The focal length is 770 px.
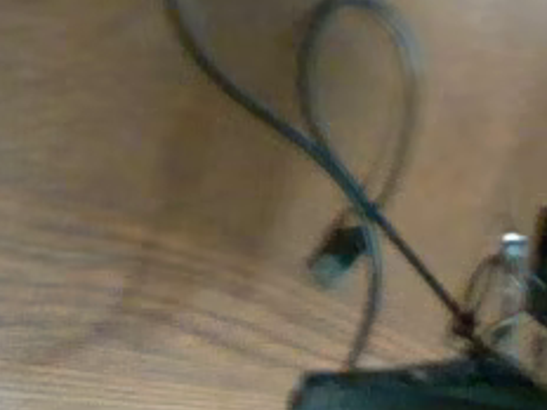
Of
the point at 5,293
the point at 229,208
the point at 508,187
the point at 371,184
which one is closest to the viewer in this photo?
the point at 5,293

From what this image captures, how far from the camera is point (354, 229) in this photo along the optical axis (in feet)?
1.206

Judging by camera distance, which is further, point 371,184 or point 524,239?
point 524,239

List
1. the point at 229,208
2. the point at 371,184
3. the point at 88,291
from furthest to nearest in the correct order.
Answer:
the point at 371,184, the point at 229,208, the point at 88,291

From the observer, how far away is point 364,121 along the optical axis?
1.136 ft

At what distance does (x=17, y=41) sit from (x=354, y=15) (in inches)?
6.38

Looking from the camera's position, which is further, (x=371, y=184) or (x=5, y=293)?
(x=371, y=184)

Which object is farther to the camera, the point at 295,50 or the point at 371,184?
the point at 371,184

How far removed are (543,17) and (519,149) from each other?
0.295 ft

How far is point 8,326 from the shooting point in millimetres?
207

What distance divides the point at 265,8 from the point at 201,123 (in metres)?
0.046

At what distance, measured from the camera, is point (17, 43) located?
0.186 meters

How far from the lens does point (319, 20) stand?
0.293 m

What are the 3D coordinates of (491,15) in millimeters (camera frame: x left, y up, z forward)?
(-118, 103, 432)

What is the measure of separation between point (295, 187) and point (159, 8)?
111mm

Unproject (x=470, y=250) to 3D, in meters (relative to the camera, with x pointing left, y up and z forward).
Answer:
(-0.129, -0.031, 0.517)

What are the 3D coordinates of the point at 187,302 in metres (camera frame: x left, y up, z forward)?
(0.031, -0.035, 0.274)

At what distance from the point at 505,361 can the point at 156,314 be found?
4.92 inches

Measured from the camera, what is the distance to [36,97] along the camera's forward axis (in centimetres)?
19.5

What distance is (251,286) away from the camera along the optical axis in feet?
1.005

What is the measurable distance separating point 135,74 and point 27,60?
0.039m

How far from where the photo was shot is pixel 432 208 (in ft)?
1.452

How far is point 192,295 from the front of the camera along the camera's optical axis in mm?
275
